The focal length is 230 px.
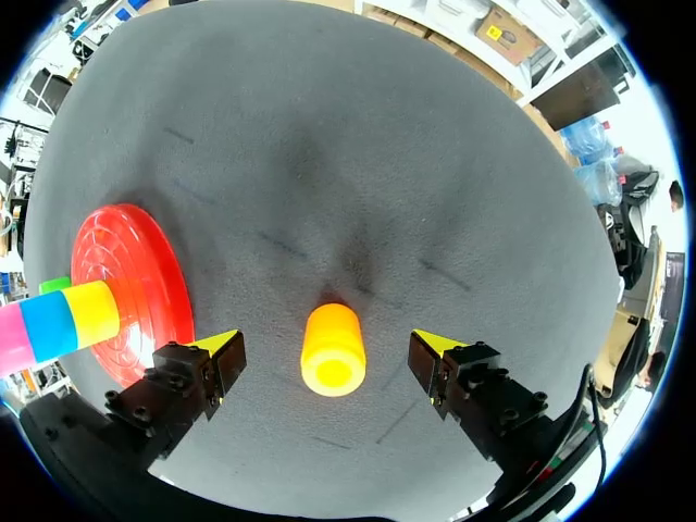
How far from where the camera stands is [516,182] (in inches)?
5.07

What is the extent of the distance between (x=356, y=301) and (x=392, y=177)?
0.078 m

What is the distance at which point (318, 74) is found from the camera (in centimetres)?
12.7

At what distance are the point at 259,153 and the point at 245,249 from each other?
2.41 inches

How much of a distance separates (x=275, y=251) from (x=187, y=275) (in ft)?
0.225

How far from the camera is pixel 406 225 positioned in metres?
0.132

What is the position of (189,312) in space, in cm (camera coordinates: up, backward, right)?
(-4.2, -13.6, -10.3)

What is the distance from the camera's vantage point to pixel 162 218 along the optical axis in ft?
0.437

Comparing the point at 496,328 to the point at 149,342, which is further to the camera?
the point at 496,328

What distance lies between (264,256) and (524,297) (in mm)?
194

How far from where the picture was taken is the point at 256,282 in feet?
0.442

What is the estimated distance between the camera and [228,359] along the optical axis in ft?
0.276

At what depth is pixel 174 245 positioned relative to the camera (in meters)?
0.134

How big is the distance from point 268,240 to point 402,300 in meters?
0.089

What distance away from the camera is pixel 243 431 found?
5.51 inches

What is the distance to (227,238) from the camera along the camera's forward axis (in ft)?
0.438

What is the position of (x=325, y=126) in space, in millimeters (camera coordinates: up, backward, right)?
(80, -129, -6)

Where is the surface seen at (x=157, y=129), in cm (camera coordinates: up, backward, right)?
(10.5, -12.9, -15.1)

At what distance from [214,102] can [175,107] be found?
0.044m
